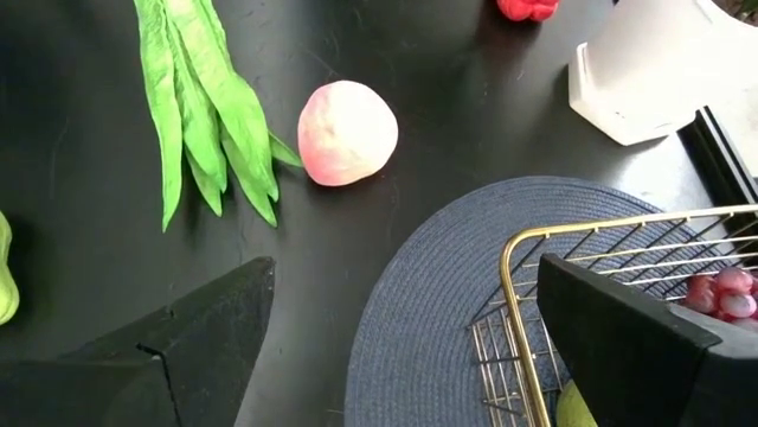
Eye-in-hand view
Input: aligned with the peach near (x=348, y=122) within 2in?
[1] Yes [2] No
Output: [1] Yes
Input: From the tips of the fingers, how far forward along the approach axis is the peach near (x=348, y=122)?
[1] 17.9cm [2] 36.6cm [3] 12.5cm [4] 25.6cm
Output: [1] 17.9cm
